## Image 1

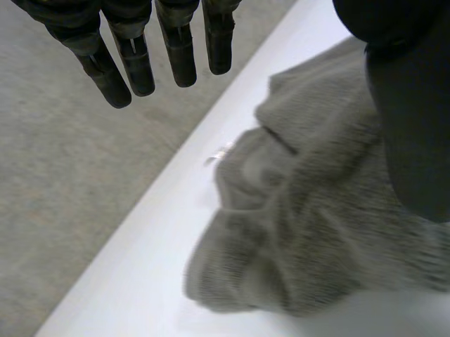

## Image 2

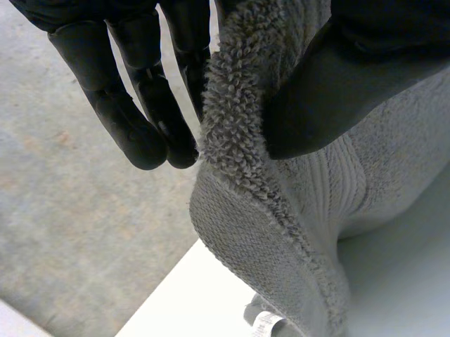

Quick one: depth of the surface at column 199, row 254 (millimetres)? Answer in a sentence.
Its depth is about 638 mm.
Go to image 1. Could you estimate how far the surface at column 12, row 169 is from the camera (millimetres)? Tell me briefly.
Close to 550 mm.
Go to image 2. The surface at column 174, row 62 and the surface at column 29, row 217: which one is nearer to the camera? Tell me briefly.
the surface at column 29, row 217
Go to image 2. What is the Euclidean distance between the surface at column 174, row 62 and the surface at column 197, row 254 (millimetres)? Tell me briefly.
~498 mm
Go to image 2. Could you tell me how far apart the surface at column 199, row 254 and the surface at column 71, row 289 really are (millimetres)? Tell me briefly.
About 297 mm.
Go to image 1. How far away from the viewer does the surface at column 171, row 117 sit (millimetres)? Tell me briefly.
702 mm or so.
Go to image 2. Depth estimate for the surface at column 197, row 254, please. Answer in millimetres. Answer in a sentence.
It's roughly 646 mm from the lens.
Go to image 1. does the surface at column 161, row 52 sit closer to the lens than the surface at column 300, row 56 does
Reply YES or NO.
NO.
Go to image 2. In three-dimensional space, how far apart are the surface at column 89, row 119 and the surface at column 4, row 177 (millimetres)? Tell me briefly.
About 212 mm apart.
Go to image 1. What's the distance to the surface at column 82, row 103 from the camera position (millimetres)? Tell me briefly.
Approximately 602 mm.
